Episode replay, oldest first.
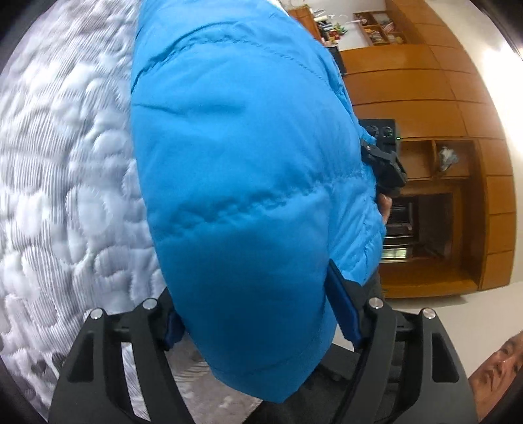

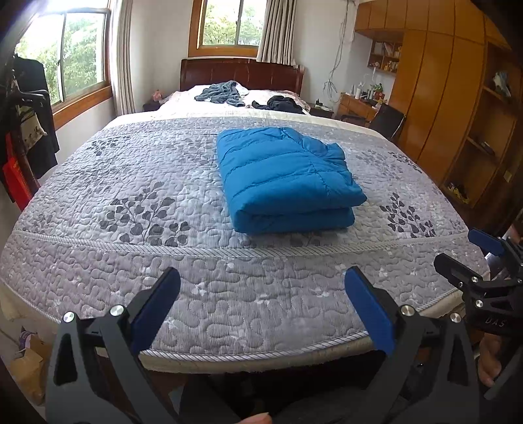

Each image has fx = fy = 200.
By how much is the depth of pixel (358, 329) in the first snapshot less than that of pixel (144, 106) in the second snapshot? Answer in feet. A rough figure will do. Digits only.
7
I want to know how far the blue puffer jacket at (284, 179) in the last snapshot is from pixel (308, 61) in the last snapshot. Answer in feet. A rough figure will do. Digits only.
11
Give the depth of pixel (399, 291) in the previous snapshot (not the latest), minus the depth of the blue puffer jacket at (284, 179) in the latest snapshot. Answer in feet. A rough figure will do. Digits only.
3
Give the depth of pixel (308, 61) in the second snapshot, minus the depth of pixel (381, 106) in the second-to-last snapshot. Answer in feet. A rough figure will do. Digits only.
4
